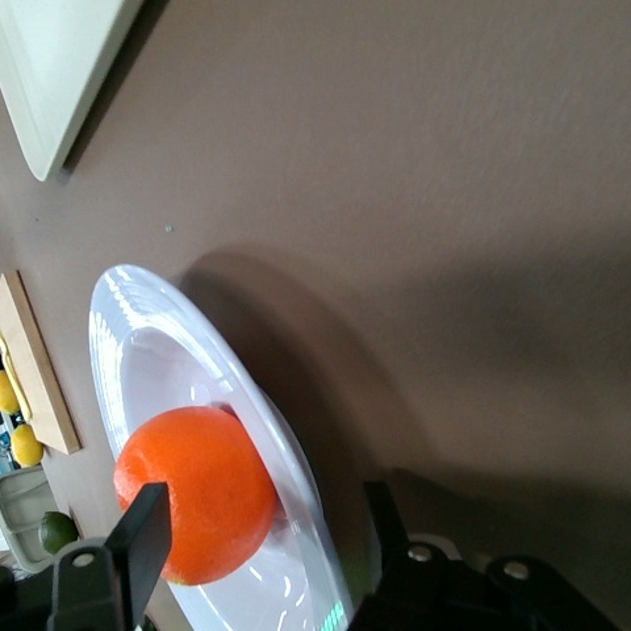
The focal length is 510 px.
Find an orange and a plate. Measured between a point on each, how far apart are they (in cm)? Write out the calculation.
Orange: pixel (197, 450), depth ≈ 19.2 cm
Plate: pixel (159, 358), depth ≈ 25.5 cm
Offset across the image ≈ 4.3 cm
Depth offset = 25.5 - 19.2 = 6.3 cm
Total distance = √(offset across the image² + depth offset²) = √(4.3² + 6.3²) = 7.6 cm
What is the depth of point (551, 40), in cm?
9.4
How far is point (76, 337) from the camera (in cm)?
47.2
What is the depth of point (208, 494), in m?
0.185
